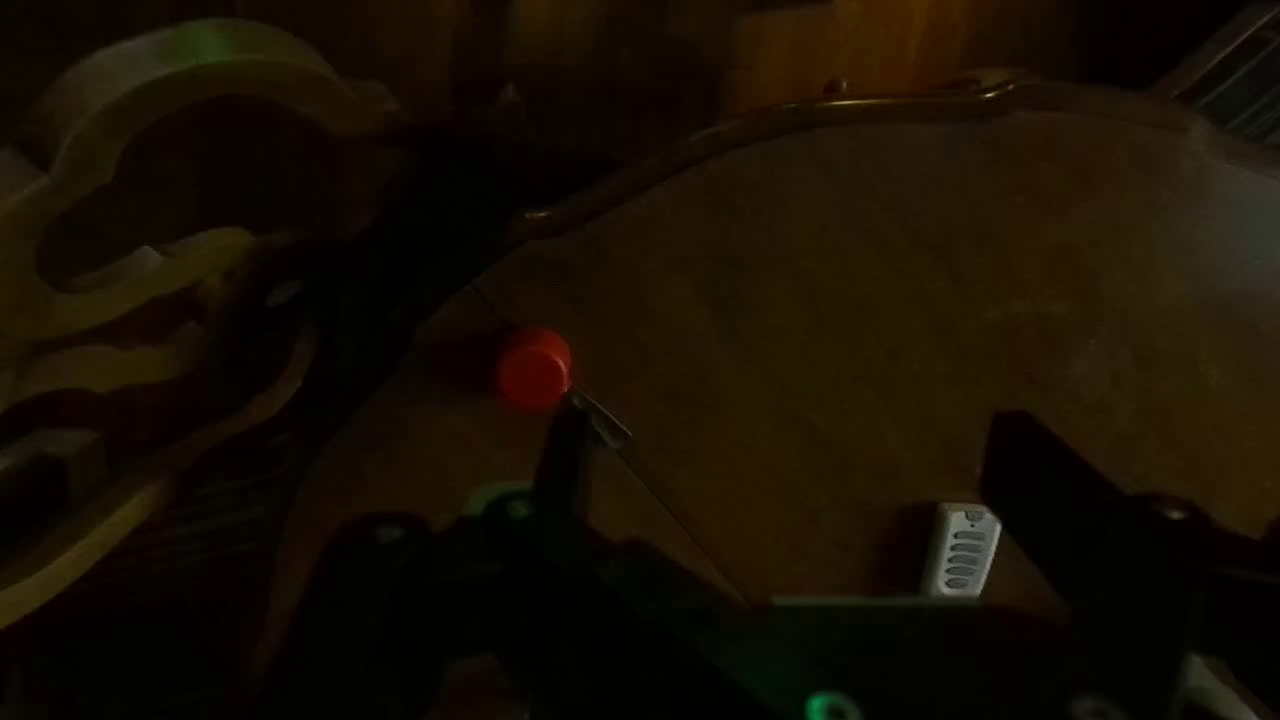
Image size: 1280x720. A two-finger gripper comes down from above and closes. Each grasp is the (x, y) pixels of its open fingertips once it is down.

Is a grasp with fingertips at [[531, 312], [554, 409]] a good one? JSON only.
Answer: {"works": true}

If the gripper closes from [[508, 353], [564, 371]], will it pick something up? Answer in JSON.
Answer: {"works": false, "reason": "too_narrow"}

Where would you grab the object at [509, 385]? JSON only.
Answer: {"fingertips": [[488, 345], [584, 379]]}

